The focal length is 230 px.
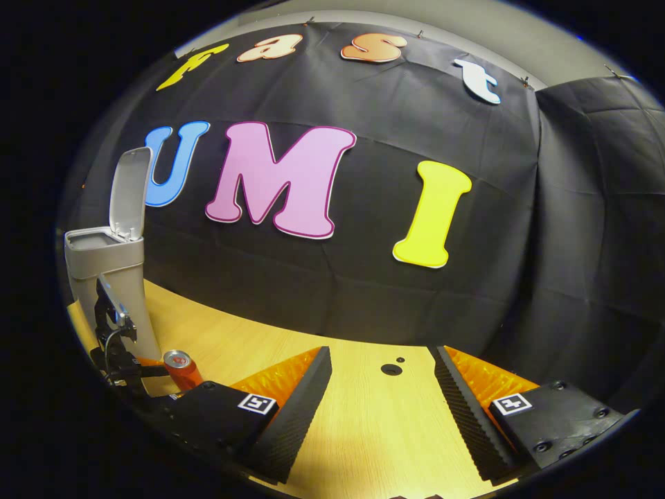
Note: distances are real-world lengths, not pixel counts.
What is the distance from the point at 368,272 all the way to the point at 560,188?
69.0 cm

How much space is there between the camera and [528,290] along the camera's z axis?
19.07 inches

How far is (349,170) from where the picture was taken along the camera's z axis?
479 millimetres

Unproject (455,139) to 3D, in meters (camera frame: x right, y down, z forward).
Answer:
(0.304, -0.337, 0.449)

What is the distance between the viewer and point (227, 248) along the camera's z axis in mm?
559

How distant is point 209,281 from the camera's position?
600 mm

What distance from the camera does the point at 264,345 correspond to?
0.518 metres

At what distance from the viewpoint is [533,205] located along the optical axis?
18.69 inches

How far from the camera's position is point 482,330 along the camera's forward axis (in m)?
0.582

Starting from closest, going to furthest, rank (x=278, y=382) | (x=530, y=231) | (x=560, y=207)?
(x=278, y=382)
(x=560, y=207)
(x=530, y=231)

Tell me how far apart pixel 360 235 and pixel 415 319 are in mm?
326

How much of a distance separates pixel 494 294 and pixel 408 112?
26.26 inches

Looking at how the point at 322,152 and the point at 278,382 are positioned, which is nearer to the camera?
the point at 278,382

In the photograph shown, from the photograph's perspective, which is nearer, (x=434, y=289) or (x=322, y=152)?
(x=322, y=152)

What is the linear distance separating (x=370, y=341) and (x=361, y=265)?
0.286 meters

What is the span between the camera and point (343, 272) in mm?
555

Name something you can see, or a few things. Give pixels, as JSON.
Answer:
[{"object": "can", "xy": [181, 369]}, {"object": "bin", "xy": [109, 270]}]

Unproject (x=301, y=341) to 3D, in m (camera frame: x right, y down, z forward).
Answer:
(-0.098, 0.292, 0.578)
